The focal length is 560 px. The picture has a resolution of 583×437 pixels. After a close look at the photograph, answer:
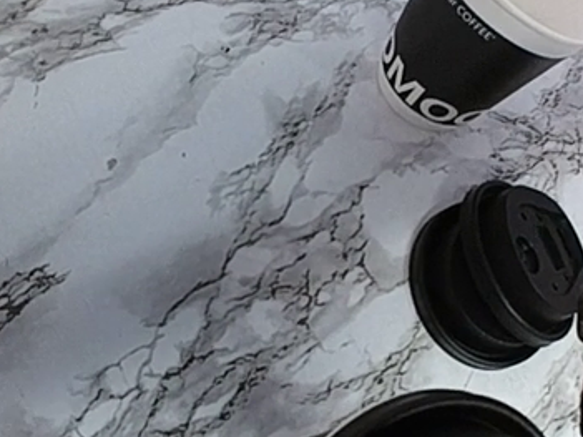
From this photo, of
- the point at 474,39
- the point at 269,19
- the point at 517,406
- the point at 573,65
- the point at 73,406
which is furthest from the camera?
the point at 573,65

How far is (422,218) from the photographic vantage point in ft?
0.93

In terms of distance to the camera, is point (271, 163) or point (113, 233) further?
point (271, 163)

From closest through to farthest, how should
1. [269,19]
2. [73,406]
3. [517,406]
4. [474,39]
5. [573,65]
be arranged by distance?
[73,406]
[474,39]
[517,406]
[269,19]
[573,65]

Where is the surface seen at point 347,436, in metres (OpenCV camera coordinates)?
(0.012, 0.048, 0.117)

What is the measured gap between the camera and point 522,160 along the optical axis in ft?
1.05

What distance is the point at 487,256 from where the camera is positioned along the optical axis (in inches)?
9.59

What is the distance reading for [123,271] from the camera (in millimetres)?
232

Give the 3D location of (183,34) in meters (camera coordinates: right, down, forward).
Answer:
(-0.058, -0.098, 0.284)

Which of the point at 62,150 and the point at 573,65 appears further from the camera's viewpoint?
the point at 573,65

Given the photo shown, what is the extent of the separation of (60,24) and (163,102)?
74mm

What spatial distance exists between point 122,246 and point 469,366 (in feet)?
0.57

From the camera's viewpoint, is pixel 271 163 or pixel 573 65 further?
pixel 573 65

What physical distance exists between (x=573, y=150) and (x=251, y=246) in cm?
22.9

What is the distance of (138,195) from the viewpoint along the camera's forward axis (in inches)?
9.70

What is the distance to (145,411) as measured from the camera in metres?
0.21

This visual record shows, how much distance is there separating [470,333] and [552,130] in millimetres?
167

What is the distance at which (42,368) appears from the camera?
20.8cm

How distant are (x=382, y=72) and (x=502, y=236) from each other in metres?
0.11

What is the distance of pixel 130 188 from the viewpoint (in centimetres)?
24.6

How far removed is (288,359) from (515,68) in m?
0.17

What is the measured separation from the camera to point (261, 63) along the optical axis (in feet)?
0.95

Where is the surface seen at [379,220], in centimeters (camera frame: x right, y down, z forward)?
(4.3, 0.1, 27.5)
